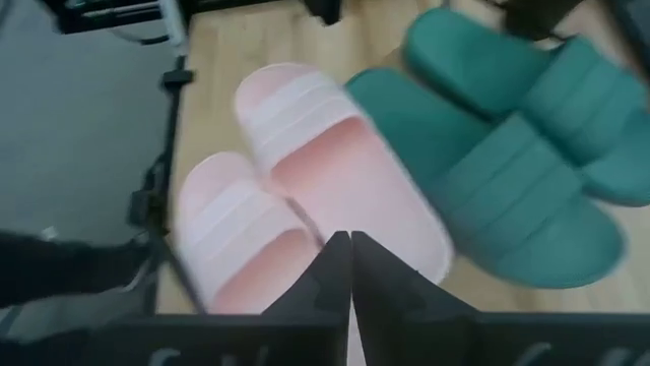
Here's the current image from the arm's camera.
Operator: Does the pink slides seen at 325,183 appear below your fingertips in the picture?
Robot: No.
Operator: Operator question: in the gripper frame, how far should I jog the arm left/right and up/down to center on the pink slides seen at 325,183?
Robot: The gripper should go 0.3 inches left and 1.6 inches down.
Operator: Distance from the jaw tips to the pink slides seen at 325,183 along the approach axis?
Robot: 6.6 inches along the approach axis.
